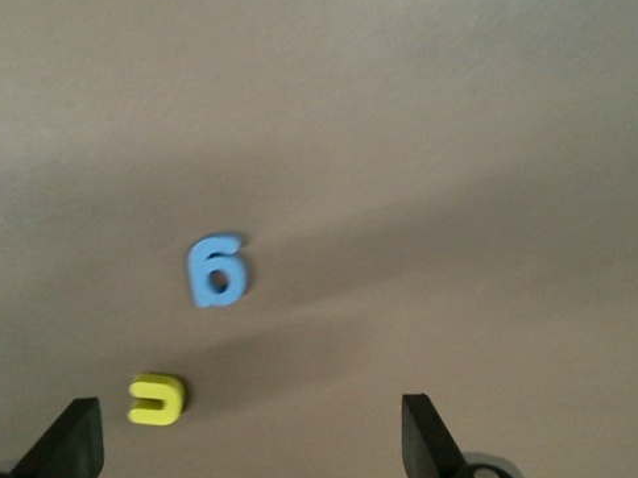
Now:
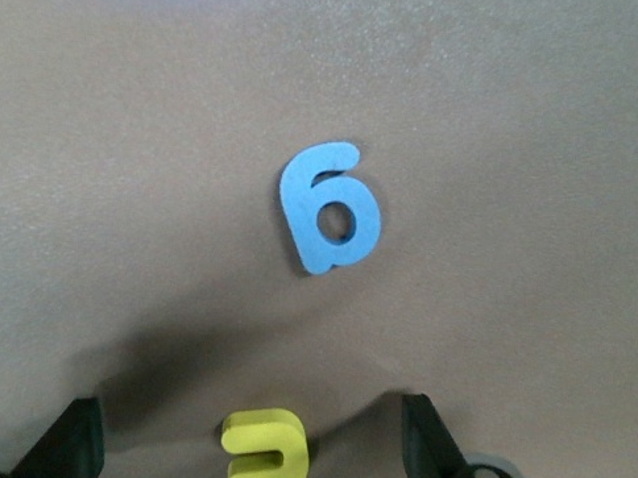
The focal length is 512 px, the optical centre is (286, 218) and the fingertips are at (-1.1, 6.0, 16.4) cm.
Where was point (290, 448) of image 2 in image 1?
[170, 400]
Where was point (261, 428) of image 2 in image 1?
[156, 386]
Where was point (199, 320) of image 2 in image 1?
[131, 317]
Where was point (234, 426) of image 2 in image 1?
[140, 381]
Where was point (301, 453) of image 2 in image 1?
[176, 404]
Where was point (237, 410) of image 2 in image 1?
[144, 371]
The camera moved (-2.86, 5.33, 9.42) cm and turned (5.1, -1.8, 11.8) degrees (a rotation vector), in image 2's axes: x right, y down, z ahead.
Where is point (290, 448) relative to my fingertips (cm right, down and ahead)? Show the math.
In image 1: (170, 400)
Lens distortion: small
Corrected for the turn = (170, 400) rotated by (-5.1, 1.8, -11.8) degrees = (228, 471)
Disparity in x = 228 − 290 = -62 px
Pixels from centre = 228 − 286 = -58 px
Depth = (focal length × move right − pixels from centre × move ahead) / disparity = (512 × (-2.86) − (-58) × 9.42) / (-62) = (-1464.32 − (-546.36)) / (-62) = -917.96 / (-62) = 14.8 cm
Right of the camera = (x − centre x) × depth / focal length = (290 − 286) × 14.8 / 512 = 0.1 cm
Down from the camera = (y − centre y) × depth / focal length = (448 − 218) × 14.8 / 512 = 6.6 cm
Offset = (right, down, depth) − fingertips = (0.1, 6.6, 14.8) − (-1.1, 6.0, 16.4) = (1.2, 0.6, -1.6) cm
Between the fingers? yes
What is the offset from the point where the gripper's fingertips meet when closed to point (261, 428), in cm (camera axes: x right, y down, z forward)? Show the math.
In image 1: (156, 386)
Lens distortion: small
Corrected for the turn = (156, 386) rotated by (-5.1, 1.8, -11.8) degrees = (211, 459)
Disparity in x = 211 − 261 = -50 px
Pixels from centre = 211 − 286 = -75 px
Depth = (focal length × move right − pixels from centre × move ahead) / disparity = (512 × (-2.86) − (-75) × 9.42) / (-50) = (-1464.32 − (-706.5)) / (-50) = -757.82 / (-50) = 15.2 cm
Right of the camera = (x − centre x) × depth / focal length = (261 − 286) × 15.2 / 512 = -0.7 cm
Down from the camera = (y − centre y) × depth / focal length = (428 − 218) × 15.2 / 512 = 6.2 cm
Offset = (right, down, depth) − fingertips = (-0.7, 6.2, 15.2) − (-1.1, 6.0, 16.4) = (0.4, 0.2, -1.2) cm
Between the fingers? yes
